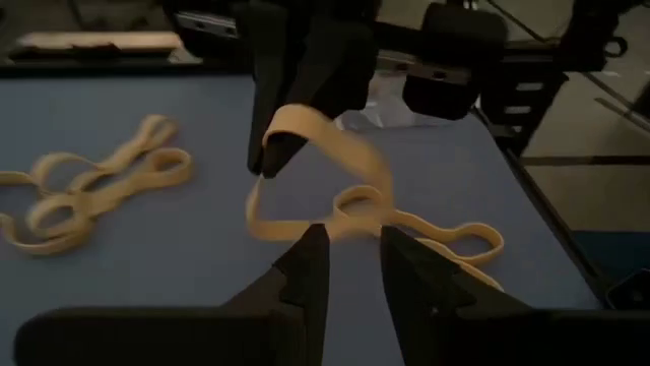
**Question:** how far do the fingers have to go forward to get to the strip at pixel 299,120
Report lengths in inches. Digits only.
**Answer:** 2.5

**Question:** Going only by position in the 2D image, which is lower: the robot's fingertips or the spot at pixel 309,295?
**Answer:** the spot at pixel 309,295

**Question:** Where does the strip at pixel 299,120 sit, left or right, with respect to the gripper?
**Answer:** left

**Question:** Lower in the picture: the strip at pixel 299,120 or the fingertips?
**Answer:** the fingertips

